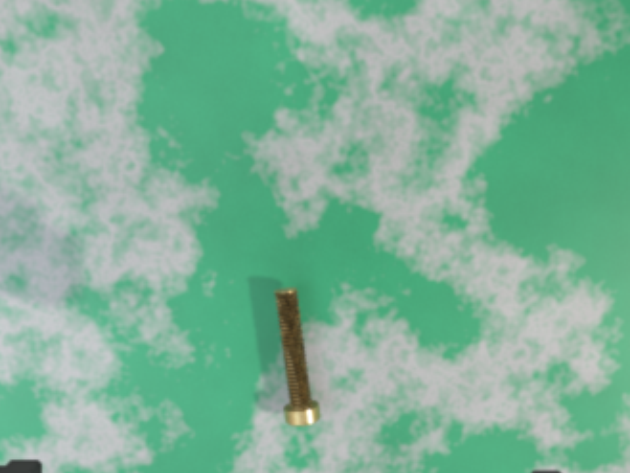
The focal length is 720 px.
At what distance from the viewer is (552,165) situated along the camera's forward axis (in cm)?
24.3

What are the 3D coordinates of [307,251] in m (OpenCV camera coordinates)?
(-0.002, 0.005, 0.244)

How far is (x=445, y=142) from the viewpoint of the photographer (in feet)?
0.793

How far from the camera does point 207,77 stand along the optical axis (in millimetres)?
239

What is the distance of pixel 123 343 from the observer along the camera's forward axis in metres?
0.246

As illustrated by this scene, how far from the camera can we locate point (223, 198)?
24.2 centimetres

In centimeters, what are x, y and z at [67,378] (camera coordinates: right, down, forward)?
(-8.5, 4.9, 24.7)

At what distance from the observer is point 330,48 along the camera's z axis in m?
0.238

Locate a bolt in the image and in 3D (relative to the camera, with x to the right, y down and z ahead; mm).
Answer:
[295, 360], at (-6, 42, 238)

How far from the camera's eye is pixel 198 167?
0.241 m

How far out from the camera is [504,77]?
24.0 cm
